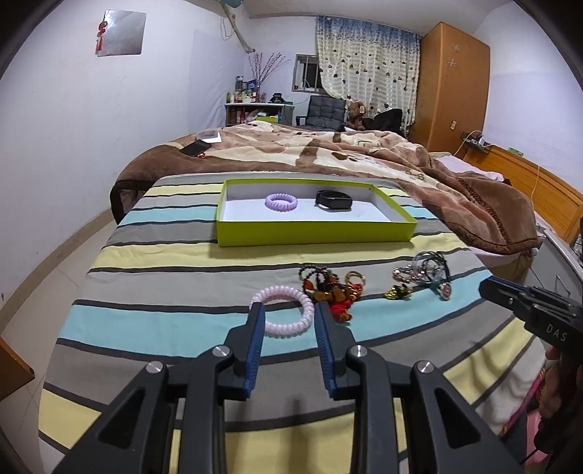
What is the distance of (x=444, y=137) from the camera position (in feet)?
4.81

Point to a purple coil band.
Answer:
(281,201)

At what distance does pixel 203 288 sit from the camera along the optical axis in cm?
20.1

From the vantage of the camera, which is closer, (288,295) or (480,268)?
(288,295)

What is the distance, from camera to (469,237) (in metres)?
0.54

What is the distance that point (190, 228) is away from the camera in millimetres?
281

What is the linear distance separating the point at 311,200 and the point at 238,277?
0.707ft

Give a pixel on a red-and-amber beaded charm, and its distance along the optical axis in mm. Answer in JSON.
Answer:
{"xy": [328, 287], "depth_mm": 197}

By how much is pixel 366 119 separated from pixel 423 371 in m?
2.62

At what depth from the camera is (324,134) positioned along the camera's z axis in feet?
4.25

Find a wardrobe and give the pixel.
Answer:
(452, 91)

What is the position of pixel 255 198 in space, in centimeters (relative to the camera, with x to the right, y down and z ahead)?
(-5.6, -8.8, 37.2)

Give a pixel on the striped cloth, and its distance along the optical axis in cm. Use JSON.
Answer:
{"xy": [174, 287], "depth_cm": 19.7}

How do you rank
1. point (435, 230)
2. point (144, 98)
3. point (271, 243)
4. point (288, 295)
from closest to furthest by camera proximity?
point (288, 295) < point (271, 243) < point (435, 230) < point (144, 98)

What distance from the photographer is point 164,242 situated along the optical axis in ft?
0.82

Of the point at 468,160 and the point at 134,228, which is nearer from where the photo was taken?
the point at 134,228

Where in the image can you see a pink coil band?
[288, 310]

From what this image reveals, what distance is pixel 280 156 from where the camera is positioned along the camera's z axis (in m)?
0.84

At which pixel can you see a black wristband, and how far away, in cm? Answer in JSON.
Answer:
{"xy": [333, 199], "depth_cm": 34.7}

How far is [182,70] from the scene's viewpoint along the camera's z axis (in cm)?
131.1

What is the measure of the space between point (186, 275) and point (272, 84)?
116.77 inches

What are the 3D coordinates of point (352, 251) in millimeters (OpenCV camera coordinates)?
(79, 2, 270)

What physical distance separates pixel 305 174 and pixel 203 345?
16.55 inches
